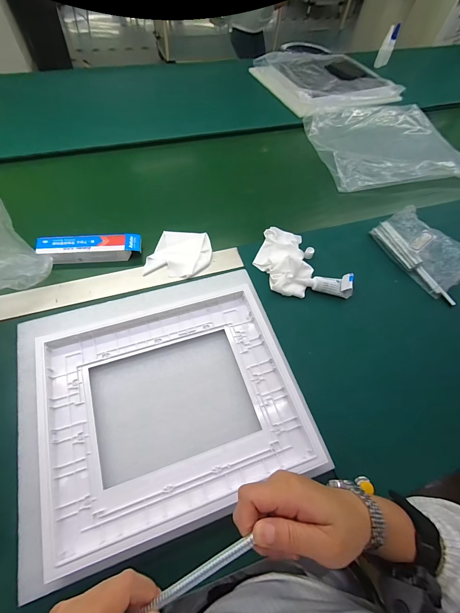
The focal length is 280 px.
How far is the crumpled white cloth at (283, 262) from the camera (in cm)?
51.2
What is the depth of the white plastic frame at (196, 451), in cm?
37.4
